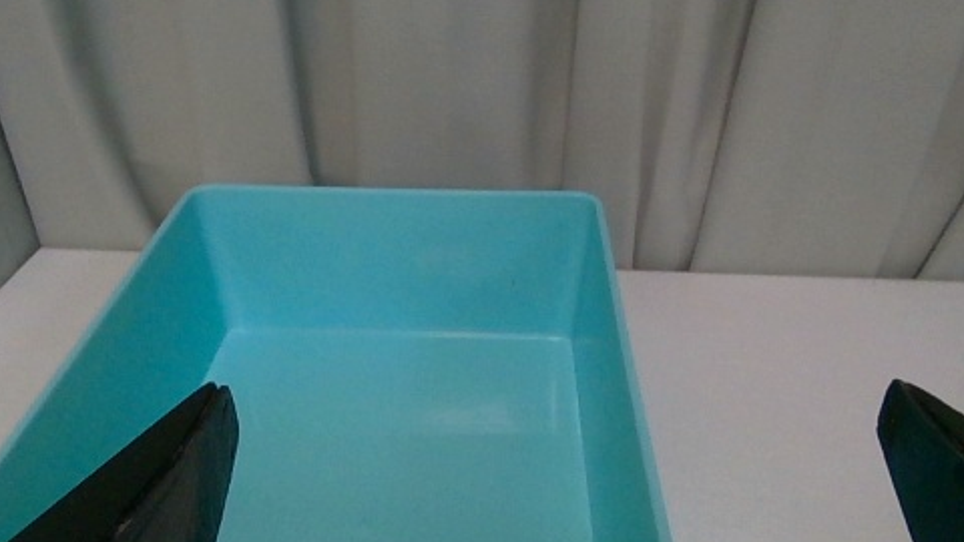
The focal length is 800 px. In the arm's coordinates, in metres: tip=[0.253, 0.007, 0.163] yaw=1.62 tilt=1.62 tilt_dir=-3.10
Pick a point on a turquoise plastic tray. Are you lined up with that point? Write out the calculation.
Turquoise plastic tray: at (444, 522)
Where the gripper would land if it went straight down: below the picture
Offset right in the picture ≈ -0.015 m
Offset up in the picture ≈ 0.197 m
Picture right, in the arm's axes = (cos(yaw), sin(yaw)) = (cos(1.62), sin(1.62)) = (-0.049, 0.999)
Picture up, in the arm's axes = (-sin(yaw), cos(yaw)) = (-0.999, -0.049)
Move = offset right × picture right + offset up × picture up = -0.015 × (-0.049, 0.999) + 0.197 × (-0.999, -0.049) = (-0.196, -0.025) m
New position = tip + move = (0.253, 0.007) + (-0.196, -0.025) = (0.057, -0.018) m
Distance to move = √((-0.196)² + (-0.025)²) = 0.198 m
Lined up (within 0.02 m)? 0.198 ≥ 0.02, so no
